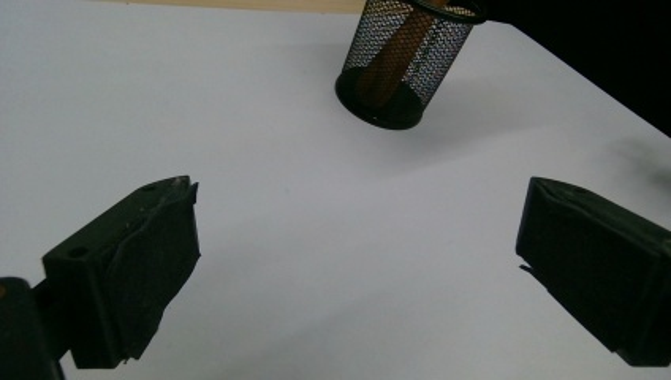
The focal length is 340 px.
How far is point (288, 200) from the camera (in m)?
0.21
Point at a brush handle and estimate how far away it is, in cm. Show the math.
Position in the image: (399, 48)
Edge pixels: (382, 49), (407, 66)
Size in pixels = √((407 - 382)² + (66 - 49)²) = 30 px
Real size ≈ 2.2 cm
Depth = focal length · real size / size in pixels = 340 · 2.2 / 30 = 24.9 cm
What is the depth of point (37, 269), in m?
0.14
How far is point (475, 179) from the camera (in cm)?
27.8
